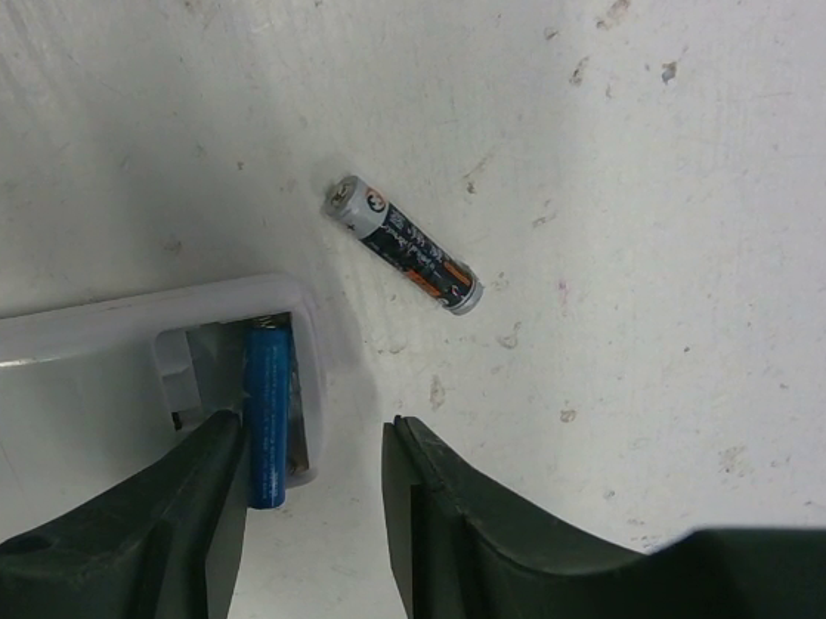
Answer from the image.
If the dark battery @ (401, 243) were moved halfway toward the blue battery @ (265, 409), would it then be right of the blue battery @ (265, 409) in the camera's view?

yes

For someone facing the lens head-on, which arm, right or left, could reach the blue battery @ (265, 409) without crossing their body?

right

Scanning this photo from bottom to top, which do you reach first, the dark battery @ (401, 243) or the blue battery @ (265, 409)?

the blue battery

